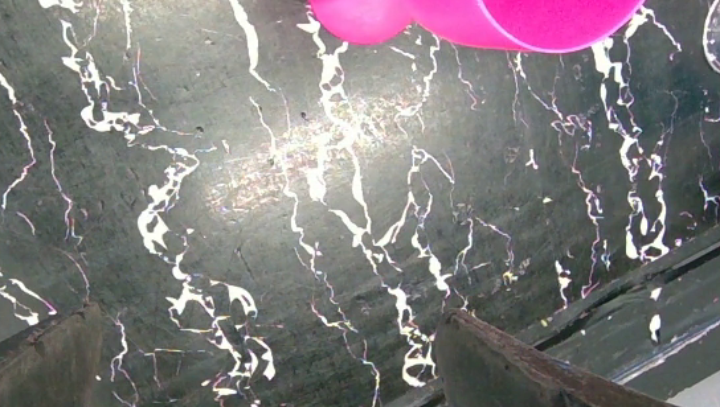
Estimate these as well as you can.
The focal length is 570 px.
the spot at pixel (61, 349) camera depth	0.114 meters.
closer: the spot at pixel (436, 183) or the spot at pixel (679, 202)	The spot at pixel (436, 183).
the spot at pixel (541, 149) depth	0.430 meters.
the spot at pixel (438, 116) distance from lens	0.391 meters.
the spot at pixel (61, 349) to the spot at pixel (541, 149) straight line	0.375 meters.
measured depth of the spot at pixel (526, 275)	0.454 meters.
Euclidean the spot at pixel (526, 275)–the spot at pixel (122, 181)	0.303 meters.
